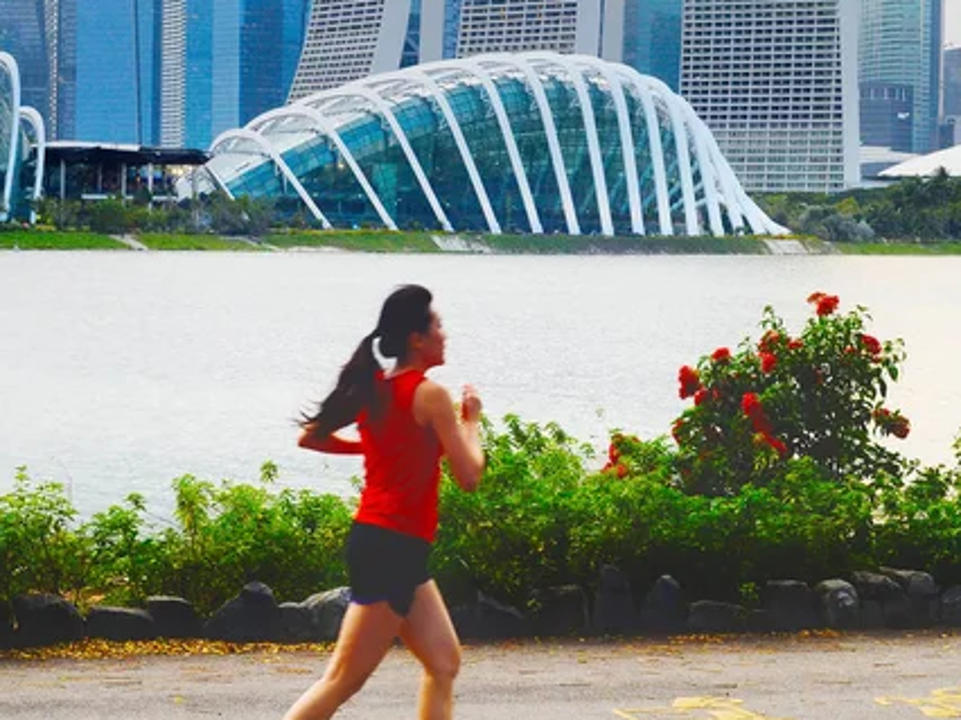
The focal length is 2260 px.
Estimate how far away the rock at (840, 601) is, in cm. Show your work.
Edges: (837, 578), (837, 629)
Real size ≈ 29.8 cm
Apparent size = 629 − 578 = 51 px
Depth = focal length × real size ÷ apparent size = 2260 × 29.8 ÷ 51 = 1320.5 cm
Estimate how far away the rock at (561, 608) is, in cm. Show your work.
Edges: (564, 585), (564, 637)
Real size ≈ 29.3 cm
Apparent size = 637 − 585 = 52 px
Depth = focal length × real size ÷ apparent size = 2260 × 29.3 ÷ 52 = 1273.4 cm
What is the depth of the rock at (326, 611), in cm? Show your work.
Edges: (329, 589), (329, 642)
Real size ≈ 28.9 cm
Apparent size = 642 − 589 = 53 px
Depth = focal length × real size ÷ apparent size = 2260 × 28.9 ÷ 53 = 1232.3 cm
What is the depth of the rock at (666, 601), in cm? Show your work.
Edges: (663, 575), (663, 635)
Real size ≈ 34.4 cm
Apparent size = 635 − 575 = 60 px
Depth = focal length × real size ÷ apparent size = 2260 × 34.4 ÷ 60 = 1295.7 cm
